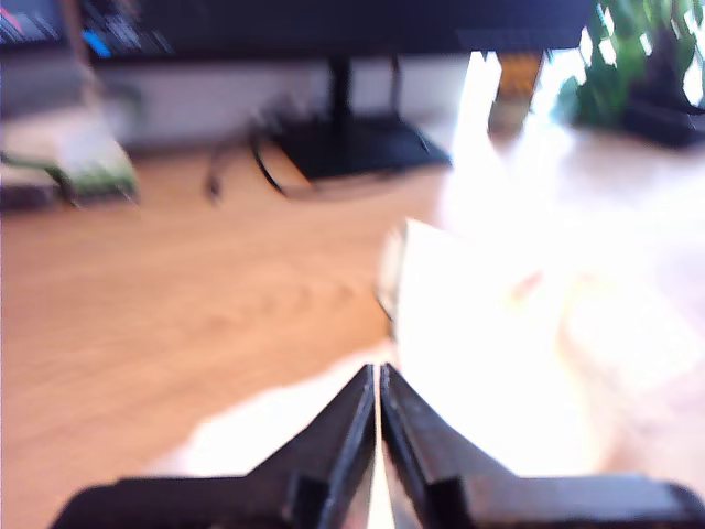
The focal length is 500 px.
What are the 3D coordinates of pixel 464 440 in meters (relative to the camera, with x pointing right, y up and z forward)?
(0.019, -0.030, 0.090)

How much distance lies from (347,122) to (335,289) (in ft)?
1.101

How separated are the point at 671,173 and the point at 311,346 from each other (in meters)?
0.525

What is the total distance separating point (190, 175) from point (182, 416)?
0.298 m

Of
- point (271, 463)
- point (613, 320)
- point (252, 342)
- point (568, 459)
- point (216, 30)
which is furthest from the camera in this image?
point (216, 30)

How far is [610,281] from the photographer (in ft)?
1.314

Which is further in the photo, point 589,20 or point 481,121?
point 481,121

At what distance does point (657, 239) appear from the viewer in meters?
0.465

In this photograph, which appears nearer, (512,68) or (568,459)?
(568,459)

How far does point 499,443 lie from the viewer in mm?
262

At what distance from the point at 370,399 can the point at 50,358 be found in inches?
9.95

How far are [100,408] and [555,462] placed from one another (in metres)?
0.237

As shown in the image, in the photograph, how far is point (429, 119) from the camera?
698 millimetres

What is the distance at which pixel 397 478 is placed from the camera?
0.327 feet

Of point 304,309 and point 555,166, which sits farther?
point 555,166

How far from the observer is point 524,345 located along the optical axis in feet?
1.072

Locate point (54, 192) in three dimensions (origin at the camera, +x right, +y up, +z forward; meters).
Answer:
(-0.253, 0.065, 0.415)

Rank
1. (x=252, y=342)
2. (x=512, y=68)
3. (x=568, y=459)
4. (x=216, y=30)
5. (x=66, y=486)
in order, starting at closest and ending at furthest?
(x=66, y=486) → (x=568, y=459) → (x=252, y=342) → (x=216, y=30) → (x=512, y=68)

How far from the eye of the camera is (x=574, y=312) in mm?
363

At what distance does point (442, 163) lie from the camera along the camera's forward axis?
0.567 meters

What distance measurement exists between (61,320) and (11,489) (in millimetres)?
117

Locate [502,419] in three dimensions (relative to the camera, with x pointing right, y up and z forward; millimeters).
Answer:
(79, -82, 276)

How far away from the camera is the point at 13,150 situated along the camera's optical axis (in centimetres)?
39.5
